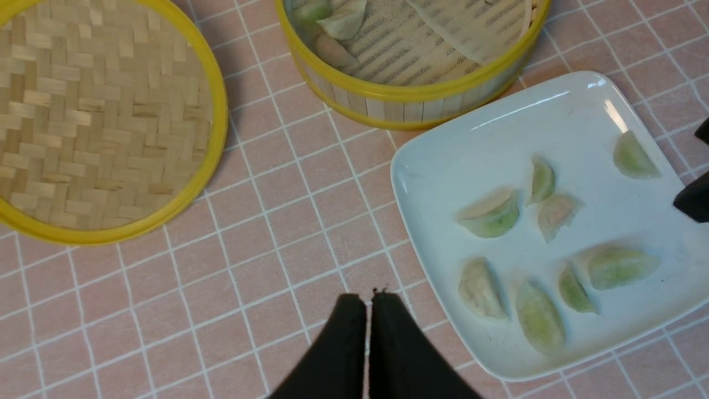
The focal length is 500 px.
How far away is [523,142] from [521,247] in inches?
4.03

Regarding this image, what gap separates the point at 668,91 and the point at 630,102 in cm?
4.0

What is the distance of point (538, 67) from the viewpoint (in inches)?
20.01

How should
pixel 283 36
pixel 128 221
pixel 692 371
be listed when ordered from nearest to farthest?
pixel 692 371 < pixel 128 221 < pixel 283 36

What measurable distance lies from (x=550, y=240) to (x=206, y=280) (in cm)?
31.9

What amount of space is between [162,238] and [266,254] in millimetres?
104

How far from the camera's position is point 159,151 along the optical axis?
50.1 centimetres

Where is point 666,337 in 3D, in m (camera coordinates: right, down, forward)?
(0.263, 0.112, 0.427)

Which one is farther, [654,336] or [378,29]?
[378,29]

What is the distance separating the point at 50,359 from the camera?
1.505ft

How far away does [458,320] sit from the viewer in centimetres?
43.3

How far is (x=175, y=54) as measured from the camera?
0.499 metres

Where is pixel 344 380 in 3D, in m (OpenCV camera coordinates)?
(-0.002, 0.027, 0.079)

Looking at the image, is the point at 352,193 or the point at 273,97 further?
the point at 273,97

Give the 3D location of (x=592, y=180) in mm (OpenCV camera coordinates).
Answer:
(219, -23, 466)

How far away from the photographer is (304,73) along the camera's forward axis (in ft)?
1.637

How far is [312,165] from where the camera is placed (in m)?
0.495

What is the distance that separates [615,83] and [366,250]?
11.65 inches

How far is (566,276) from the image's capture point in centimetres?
43.9

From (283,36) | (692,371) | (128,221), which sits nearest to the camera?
(692,371)

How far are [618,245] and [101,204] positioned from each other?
485 millimetres

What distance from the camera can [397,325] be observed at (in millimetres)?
98

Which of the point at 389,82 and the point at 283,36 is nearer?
the point at 389,82
